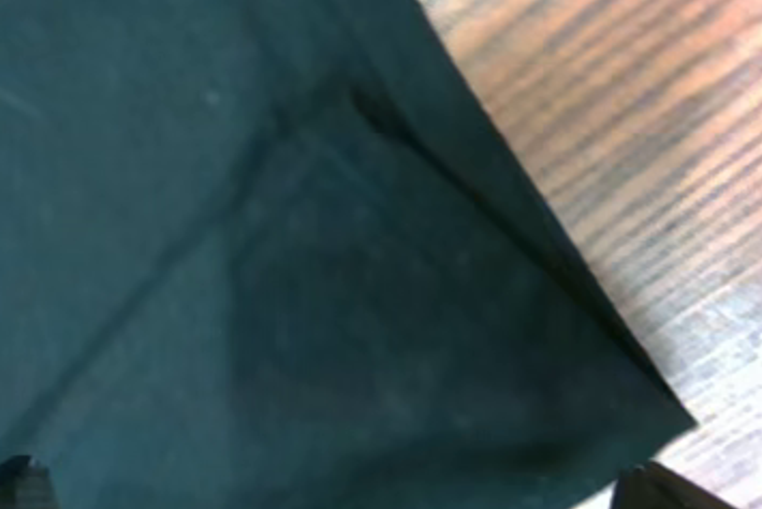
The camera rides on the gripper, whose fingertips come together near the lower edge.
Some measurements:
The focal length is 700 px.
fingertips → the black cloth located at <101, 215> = 4.7 inches
